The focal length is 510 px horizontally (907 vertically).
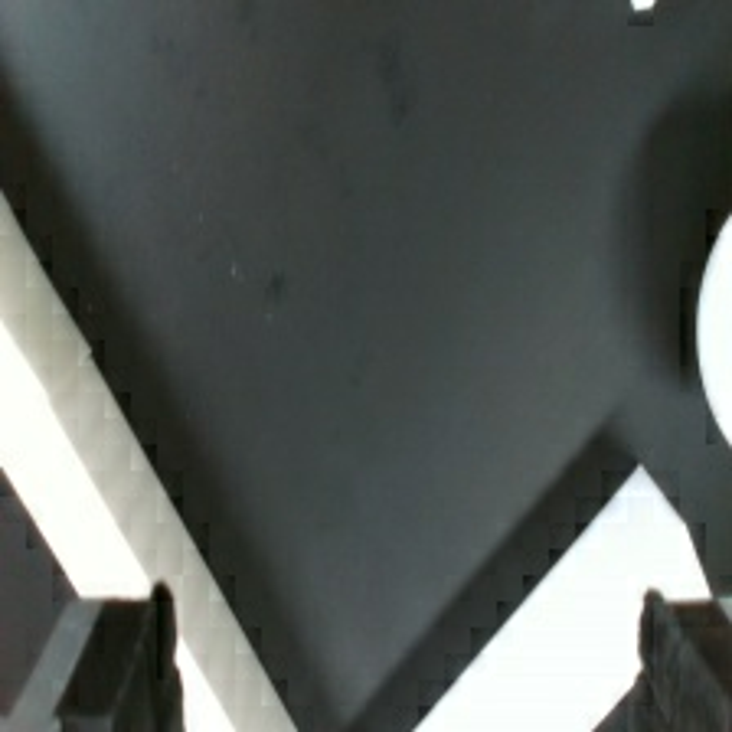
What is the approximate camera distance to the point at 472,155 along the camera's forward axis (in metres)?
0.19

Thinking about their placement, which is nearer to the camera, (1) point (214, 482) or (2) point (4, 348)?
(2) point (4, 348)

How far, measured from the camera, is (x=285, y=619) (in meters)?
0.21

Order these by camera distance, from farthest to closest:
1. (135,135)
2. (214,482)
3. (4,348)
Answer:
1. (214,482)
2. (135,135)
3. (4,348)

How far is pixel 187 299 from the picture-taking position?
190mm

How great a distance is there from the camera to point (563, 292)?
196 millimetres

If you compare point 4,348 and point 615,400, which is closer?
point 4,348

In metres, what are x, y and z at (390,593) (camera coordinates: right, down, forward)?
(0.008, 0.054, 0.213)

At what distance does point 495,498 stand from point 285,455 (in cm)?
8.4

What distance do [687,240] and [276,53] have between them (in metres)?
0.16

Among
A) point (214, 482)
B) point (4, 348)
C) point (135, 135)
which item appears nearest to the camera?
point (4, 348)

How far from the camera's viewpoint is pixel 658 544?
7.16 inches

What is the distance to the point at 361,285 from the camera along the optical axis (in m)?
0.19

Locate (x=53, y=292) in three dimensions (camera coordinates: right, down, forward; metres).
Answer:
(-0.114, -0.014, 0.186)

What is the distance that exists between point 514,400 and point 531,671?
0.06 meters

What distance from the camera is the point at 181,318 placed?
191 mm

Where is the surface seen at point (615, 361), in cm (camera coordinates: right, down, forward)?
(9.5, 0.0, 20.1)

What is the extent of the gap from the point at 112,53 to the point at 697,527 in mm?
246

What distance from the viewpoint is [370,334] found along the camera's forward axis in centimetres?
19.5

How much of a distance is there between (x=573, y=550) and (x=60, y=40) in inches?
8.54

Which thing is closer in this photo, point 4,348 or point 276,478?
point 4,348

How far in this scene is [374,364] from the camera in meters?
0.20

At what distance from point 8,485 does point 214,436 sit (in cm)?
7.9
